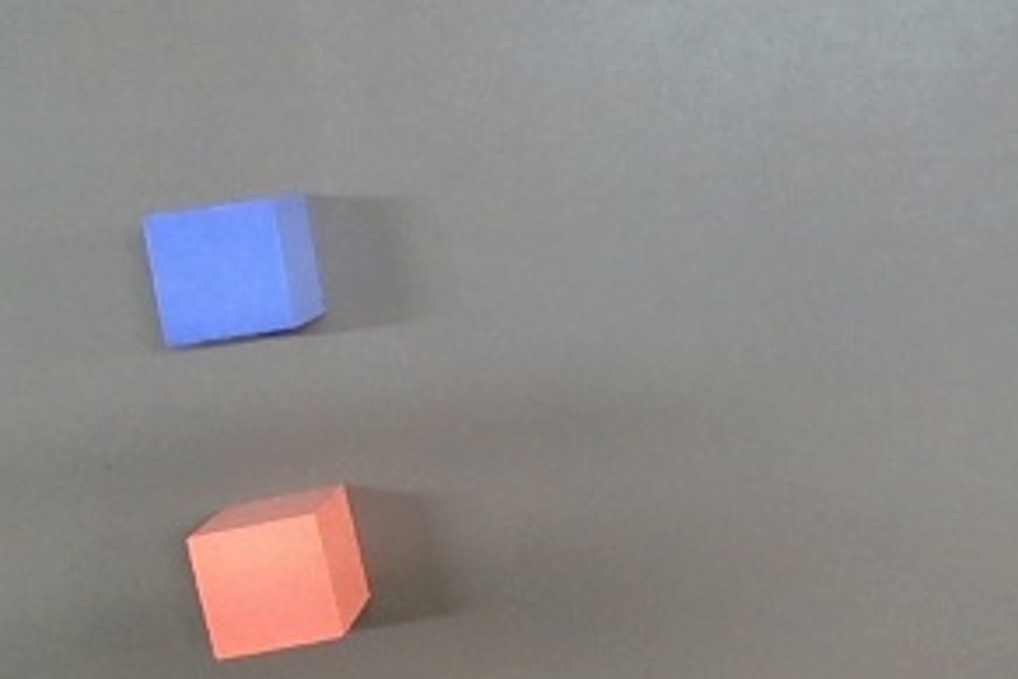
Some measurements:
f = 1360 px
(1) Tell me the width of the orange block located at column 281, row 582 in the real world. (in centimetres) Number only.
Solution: 7.4
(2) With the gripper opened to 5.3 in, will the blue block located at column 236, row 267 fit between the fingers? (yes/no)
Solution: Yes.
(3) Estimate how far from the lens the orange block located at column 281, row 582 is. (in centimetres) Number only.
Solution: 62.6
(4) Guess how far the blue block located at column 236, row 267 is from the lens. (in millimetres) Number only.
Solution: 605
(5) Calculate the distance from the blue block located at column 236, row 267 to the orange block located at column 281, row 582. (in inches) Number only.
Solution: 5.8
